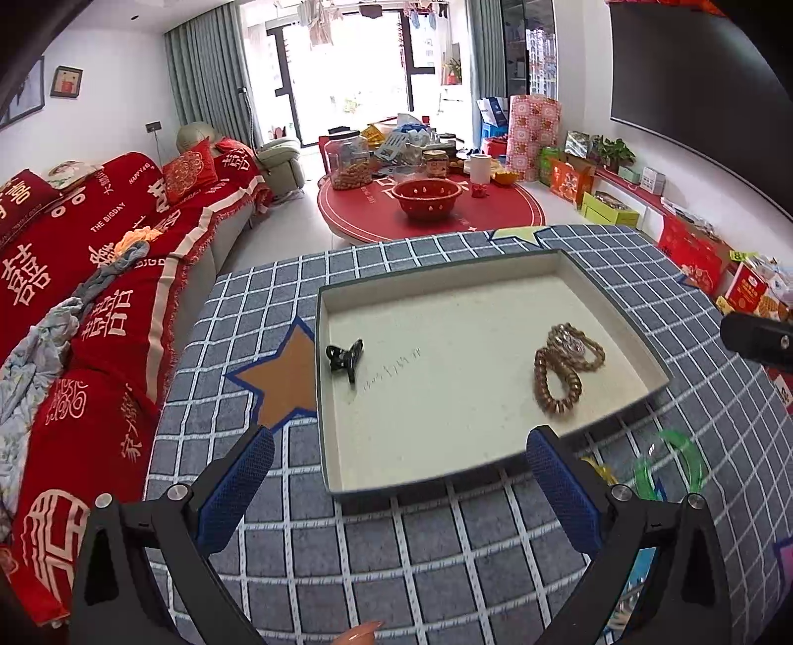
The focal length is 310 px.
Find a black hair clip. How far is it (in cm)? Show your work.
Location: (342, 359)
Edge pixels: (326, 355), (357, 362)
Span in pixels = sqrt((357 - 326)^2 + (362 - 355)^2) = 32 px
Physical span: about 2.7 cm
Depth = focal length * physical span / span in pixels = 310 * 2.7 / 32 = 26.2 cm
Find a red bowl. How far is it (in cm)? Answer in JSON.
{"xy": [427, 200], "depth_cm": 65.8}
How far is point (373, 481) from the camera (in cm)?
19.7
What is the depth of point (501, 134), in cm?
238.0
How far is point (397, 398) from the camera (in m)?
0.24
